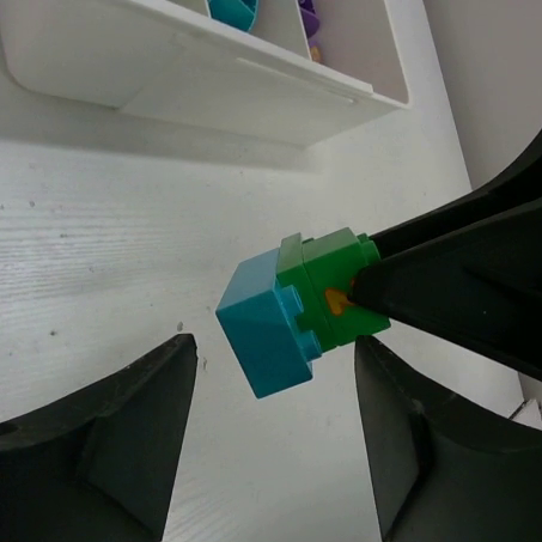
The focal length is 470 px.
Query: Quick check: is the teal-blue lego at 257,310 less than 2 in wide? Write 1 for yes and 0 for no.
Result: 1
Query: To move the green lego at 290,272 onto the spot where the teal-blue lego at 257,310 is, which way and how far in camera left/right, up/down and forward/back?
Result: 0.4 in left, 0.5 in down, 0.4 in back
